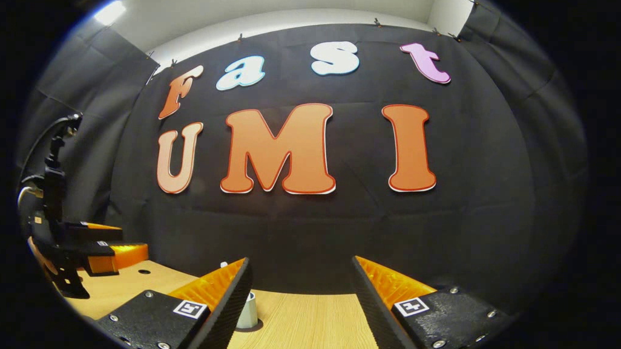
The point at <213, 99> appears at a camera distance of 65.8 cm.
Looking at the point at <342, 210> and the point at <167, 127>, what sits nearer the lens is the point at <342, 210>.
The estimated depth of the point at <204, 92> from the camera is 67.9 cm.
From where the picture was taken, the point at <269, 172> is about 54.8 cm away.
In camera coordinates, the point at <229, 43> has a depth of 73.6 cm.
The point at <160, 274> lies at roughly 47.0 cm from the camera.
